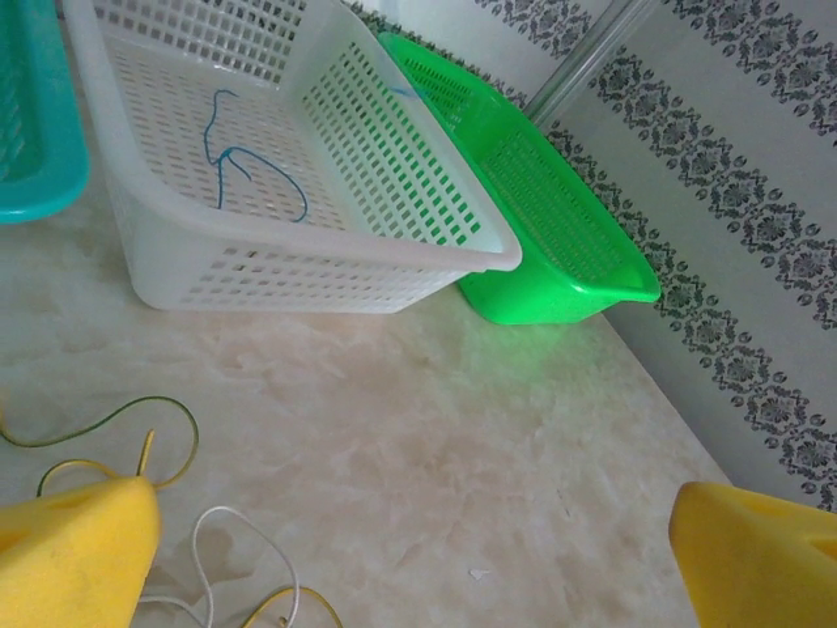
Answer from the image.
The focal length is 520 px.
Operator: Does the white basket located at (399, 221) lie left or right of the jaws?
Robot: left
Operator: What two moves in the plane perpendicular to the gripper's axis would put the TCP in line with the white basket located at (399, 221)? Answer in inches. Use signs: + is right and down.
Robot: [-0.5, 1.6]
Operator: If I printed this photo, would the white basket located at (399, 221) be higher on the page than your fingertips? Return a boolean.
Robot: True
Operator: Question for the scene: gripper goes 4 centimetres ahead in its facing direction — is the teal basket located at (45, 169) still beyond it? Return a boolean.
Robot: True
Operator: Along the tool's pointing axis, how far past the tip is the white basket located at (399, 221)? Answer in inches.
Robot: 13.5
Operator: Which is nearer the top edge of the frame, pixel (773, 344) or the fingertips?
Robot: Pixel (773, 344)
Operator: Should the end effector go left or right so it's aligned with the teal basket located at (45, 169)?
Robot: left
